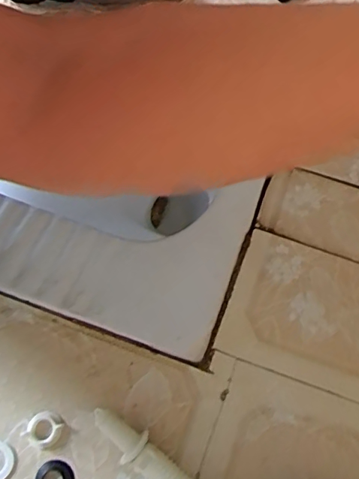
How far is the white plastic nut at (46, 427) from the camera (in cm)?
48.2
